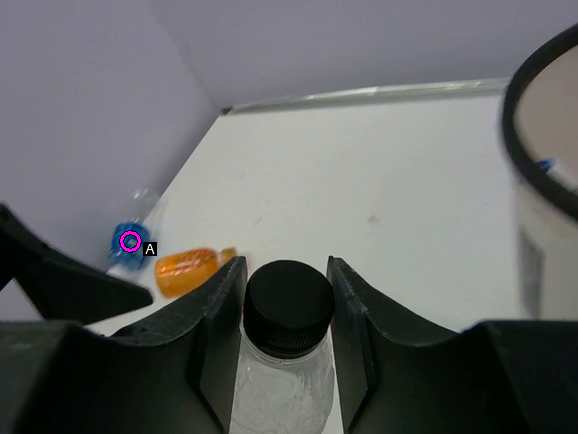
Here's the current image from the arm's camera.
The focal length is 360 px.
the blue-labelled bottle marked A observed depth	0.621 m
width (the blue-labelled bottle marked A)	0.059 m
